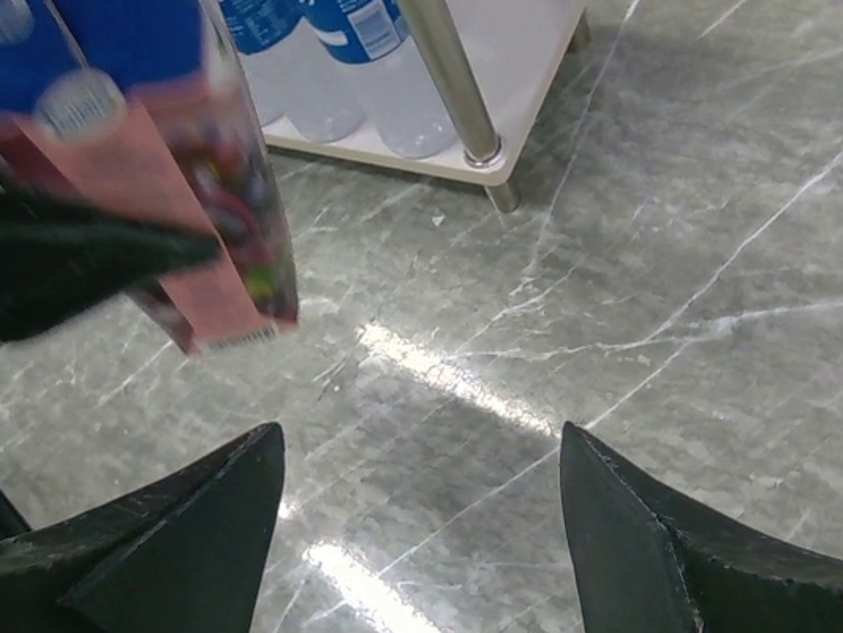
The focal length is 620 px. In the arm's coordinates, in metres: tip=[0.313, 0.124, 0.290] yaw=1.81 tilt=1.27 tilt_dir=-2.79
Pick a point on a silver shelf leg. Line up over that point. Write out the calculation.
Silver shelf leg: pixel (445, 45)
Going straight down, the gripper lands at: (578, 545)
Offset right in the image ≈ -0.031 m
Offset up in the image ≈ 0.253 m
Image right, in the arm's axes = (cos(yaw), sin(yaw)) = (cos(1.81), sin(1.81)) = (-0.237, 0.972)
Image up, in the arm's axes = (-sin(yaw), cos(yaw)) = (-0.972, -0.237)
Move = offset right × image right + offset up × image up = -0.031 × (-0.237, 0.972) + 0.253 × (-0.972, -0.237) = (-0.239, -0.090) m
Target = tip + move = (0.313, 0.124) + (-0.239, -0.090) = (0.074, 0.034) m
Length of the move = √((-0.239)² + (-0.090)²) = 0.255 m
Lined up before moving (within 0.02 m)? 0.255 ≥ 0.02, so no
